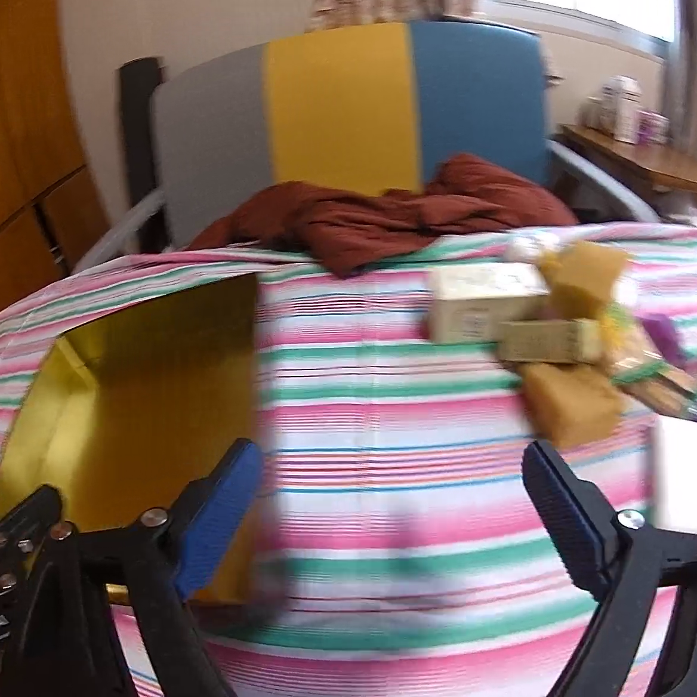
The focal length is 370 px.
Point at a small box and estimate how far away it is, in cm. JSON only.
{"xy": [474, 296], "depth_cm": 28.9}
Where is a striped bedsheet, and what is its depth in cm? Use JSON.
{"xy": [410, 568], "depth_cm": 17.6}
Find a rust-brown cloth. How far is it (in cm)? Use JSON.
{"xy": [347, 229], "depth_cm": 39.8}
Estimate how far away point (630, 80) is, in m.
0.768
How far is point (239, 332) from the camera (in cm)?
33.9
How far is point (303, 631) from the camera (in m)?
0.147
